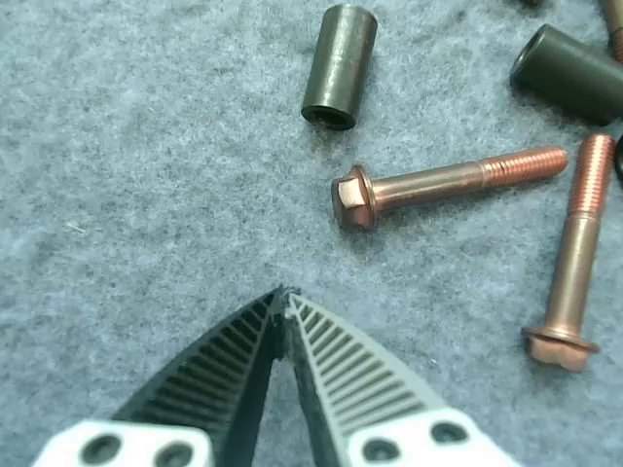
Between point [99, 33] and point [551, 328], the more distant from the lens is point [99, 33].
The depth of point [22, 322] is 13.8 centimetres.
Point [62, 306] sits 13.8 centimetres from the camera.
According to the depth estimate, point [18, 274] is 13.9 centimetres from the camera.
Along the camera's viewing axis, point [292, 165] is 14.3 centimetres out.
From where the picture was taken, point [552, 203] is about 14.2 centimetres away.
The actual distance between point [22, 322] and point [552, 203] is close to 17.2 centimetres.
